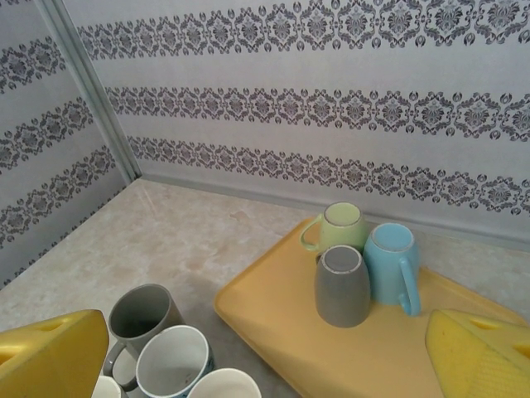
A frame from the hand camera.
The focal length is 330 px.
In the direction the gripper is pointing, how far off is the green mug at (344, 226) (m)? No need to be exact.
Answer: approximately 0.34 m
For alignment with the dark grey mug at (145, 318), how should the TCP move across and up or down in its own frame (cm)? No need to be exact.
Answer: 17 cm left / 27 cm down
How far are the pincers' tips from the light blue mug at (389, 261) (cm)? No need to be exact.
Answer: approximately 38 cm
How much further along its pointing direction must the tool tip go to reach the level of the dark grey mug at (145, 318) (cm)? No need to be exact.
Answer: approximately 27 cm
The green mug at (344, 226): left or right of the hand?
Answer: right
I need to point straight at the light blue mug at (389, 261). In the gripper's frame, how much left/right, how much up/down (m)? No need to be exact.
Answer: 0.17 m right / 0.19 m down
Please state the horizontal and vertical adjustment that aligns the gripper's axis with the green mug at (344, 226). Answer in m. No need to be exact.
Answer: 0.12 m right / 0.17 m down
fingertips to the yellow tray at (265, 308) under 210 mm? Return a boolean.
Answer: false
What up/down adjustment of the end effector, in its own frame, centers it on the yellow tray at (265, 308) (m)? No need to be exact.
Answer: 0.30 m down
